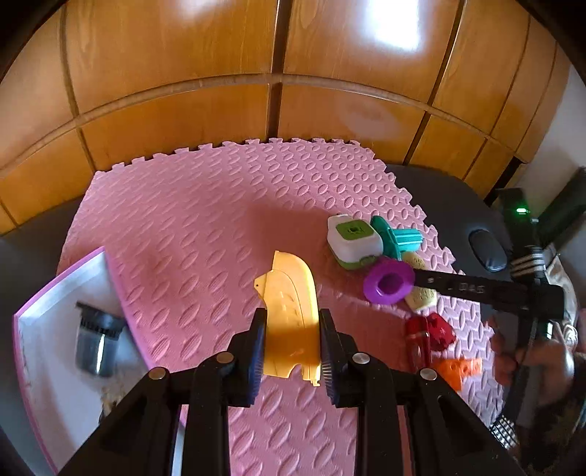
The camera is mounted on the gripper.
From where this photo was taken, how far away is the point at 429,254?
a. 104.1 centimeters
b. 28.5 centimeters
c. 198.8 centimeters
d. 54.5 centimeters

b. 28.5 centimeters

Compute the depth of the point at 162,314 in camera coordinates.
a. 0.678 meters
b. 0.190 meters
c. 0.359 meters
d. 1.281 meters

b. 0.190 meters

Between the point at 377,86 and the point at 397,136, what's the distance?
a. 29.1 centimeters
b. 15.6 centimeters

b. 15.6 centimeters

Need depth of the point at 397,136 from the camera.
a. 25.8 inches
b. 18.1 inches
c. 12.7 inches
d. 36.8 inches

b. 18.1 inches

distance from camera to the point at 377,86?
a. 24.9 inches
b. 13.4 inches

b. 13.4 inches

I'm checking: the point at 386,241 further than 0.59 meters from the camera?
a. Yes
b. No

b. No

